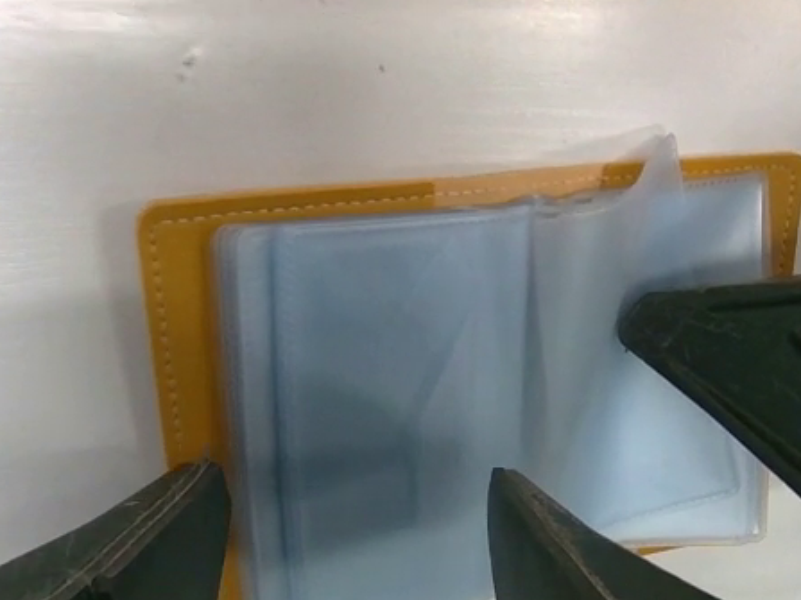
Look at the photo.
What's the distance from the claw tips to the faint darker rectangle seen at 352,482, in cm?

1.6

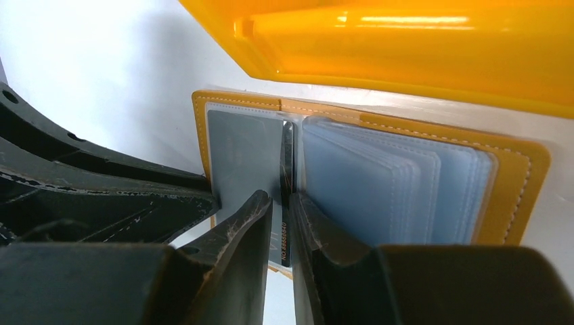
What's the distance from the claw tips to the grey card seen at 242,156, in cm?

3.1

